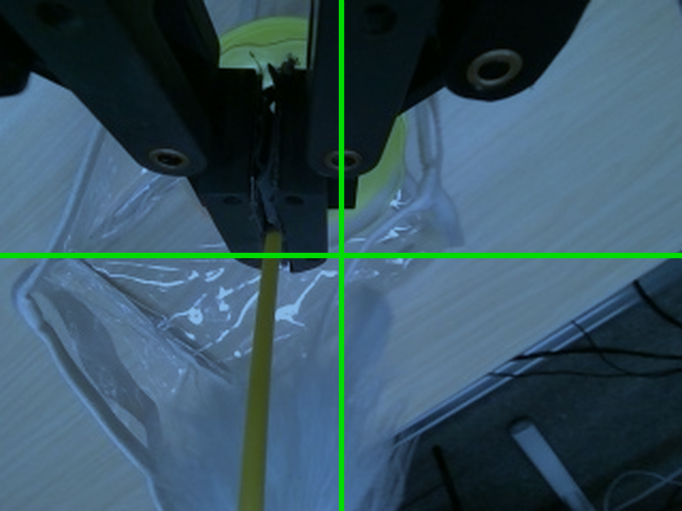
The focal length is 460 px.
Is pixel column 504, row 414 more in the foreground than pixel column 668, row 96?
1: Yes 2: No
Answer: 2
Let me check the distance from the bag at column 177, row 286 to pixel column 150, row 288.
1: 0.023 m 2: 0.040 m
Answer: 1
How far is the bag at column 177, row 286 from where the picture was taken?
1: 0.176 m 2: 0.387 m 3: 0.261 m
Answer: 2
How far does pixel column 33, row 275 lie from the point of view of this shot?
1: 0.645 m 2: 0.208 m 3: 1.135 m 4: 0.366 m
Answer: 4
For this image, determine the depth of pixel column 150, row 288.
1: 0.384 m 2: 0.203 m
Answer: 1
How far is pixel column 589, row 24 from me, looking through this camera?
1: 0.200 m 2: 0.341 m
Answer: 2
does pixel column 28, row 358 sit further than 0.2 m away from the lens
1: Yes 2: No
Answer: 1
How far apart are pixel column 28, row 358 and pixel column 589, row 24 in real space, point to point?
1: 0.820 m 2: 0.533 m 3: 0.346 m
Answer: 2
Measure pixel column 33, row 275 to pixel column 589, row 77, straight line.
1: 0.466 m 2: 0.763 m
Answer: 1
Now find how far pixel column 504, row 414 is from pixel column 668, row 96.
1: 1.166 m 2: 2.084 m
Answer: 1
